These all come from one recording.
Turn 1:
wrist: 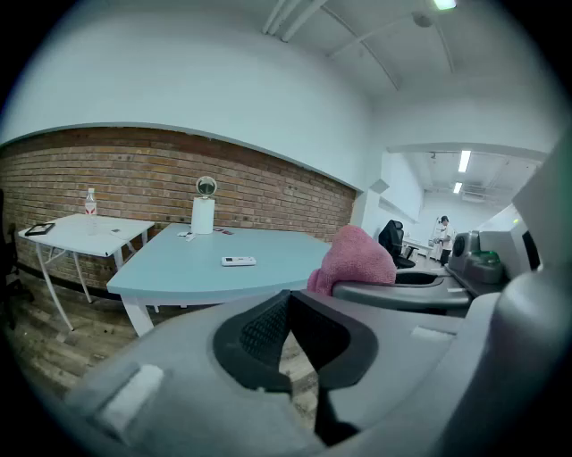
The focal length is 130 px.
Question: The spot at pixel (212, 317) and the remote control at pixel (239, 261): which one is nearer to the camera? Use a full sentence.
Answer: Of the spot at pixel (212, 317) and the remote control at pixel (239, 261), nearest the camera position is the spot at pixel (212, 317).

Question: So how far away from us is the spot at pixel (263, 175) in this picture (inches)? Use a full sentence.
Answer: Measured from the camera, the spot at pixel (263, 175) is 44.0 inches away.

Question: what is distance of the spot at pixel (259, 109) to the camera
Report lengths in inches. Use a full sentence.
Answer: The estimated depth of the spot at pixel (259, 109) from the camera is 33.6 inches.

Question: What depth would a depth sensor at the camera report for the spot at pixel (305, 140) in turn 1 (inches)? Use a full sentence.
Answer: The depth at the spot at pixel (305, 140) in turn 1 is 43.8 inches.

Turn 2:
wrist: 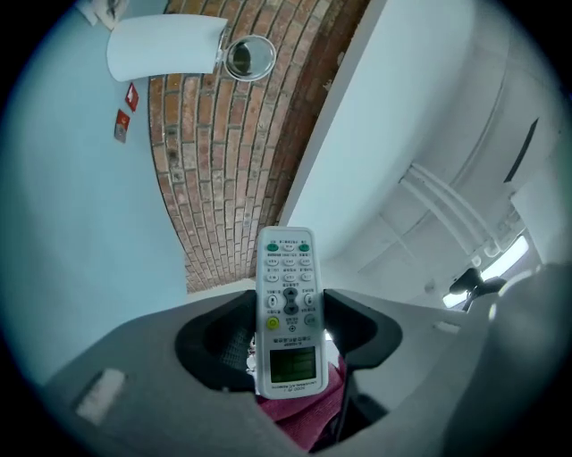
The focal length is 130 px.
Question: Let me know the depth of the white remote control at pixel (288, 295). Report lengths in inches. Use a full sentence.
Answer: From where the picture was taken, the white remote control at pixel (288, 295) is about 3.3 inches away.

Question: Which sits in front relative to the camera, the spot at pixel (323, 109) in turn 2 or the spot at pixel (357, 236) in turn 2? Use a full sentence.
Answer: Weighing the spot at pixel (323, 109) in turn 2 against the spot at pixel (357, 236) in turn 2 for camera distance, the nearer is the spot at pixel (323, 109) in turn 2.

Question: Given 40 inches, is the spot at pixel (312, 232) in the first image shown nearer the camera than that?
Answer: no

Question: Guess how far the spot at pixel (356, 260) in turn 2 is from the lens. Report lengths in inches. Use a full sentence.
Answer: The depth of the spot at pixel (356, 260) in turn 2 is 92.6 inches.

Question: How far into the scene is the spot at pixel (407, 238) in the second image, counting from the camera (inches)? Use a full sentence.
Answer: Along the camera's viewing axis, the spot at pixel (407, 238) in the second image is 63.1 inches out.

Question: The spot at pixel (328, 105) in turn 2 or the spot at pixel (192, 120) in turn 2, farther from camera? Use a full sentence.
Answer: Of the pair the spot at pixel (328, 105) in turn 2 and the spot at pixel (192, 120) in turn 2, the one farther out is the spot at pixel (328, 105) in turn 2.

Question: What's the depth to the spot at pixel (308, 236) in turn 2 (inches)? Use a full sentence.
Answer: Relative to the camera, the spot at pixel (308, 236) in turn 2 sits at a depth of 3.9 inches.

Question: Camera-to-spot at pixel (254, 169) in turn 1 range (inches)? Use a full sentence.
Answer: The spot at pixel (254, 169) in turn 1 lies at roughly 42.1 inches from the camera.

